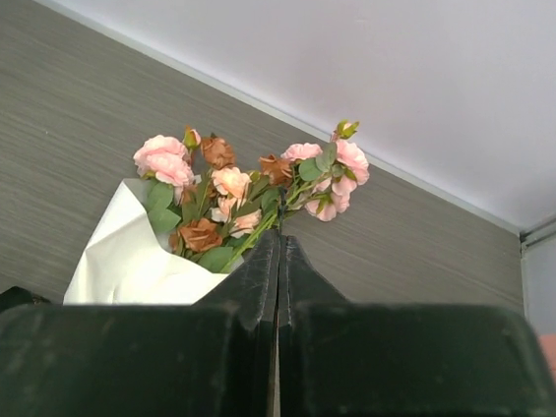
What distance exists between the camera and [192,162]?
0.583 meters

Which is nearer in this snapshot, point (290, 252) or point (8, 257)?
point (290, 252)

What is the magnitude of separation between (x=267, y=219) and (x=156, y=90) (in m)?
0.311

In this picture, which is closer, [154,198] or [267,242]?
[267,242]

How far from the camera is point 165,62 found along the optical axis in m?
0.680

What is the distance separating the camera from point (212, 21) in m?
0.621

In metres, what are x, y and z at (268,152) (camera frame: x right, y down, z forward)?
(-0.016, -0.094, 0.651)

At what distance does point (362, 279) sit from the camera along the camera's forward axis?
59.0cm

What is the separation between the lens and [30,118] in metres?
0.549

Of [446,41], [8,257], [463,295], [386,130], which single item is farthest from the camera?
[386,130]

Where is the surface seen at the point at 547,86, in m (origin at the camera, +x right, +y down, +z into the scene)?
(0.388, -0.176, 0.536)

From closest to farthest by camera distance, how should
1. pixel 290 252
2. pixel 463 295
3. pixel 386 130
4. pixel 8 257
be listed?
pixel 290 252
pixel 8 257
pixel 463 295
pixel 386 130

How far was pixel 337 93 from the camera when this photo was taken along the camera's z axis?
66.0 cm

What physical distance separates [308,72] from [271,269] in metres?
0.595

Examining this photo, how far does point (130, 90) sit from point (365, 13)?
386 mm

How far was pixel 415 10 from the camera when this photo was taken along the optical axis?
512mm

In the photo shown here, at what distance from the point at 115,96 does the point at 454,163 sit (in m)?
0.599

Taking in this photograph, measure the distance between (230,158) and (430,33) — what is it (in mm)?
333

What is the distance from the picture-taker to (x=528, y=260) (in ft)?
2.376

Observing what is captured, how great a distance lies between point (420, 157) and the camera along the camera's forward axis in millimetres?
715

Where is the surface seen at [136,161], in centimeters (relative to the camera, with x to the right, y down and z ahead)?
(-19.9, -6.6, 54.4)

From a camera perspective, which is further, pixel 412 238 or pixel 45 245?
pixel 412 238
